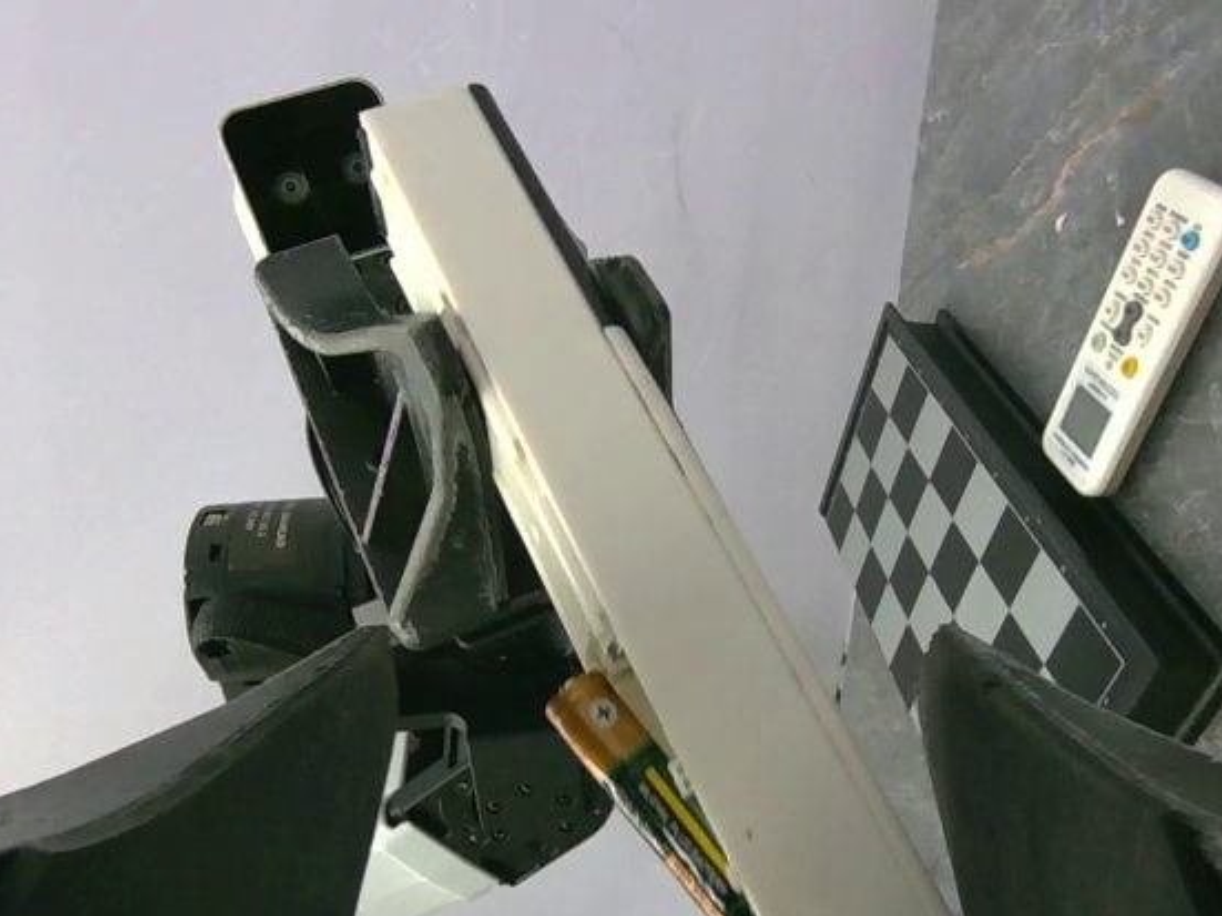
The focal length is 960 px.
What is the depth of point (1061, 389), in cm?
47.0
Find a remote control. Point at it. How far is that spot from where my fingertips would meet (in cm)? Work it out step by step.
Where the fingertips would meet: at (656, 643), depth ≈ 15.0 cm
Remote control: at (1198, 216), depth ≈ 35.8 cm
Forward = object depth - fingertip depth = 35.8 - 15.0 = 20.8 cm
Right of the fingertips ≈ 20.1 cm
Down from the fingertips ≈ -13.7 cm
Straight-line distance = √(forward² + right² + down²) = √(20.8² + 20.1² + (-13.7)²) = 32.0 cm
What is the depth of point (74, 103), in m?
0.609
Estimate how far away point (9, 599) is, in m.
0.663
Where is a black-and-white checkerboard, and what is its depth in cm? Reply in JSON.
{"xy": [974, 544], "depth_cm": 47.0}
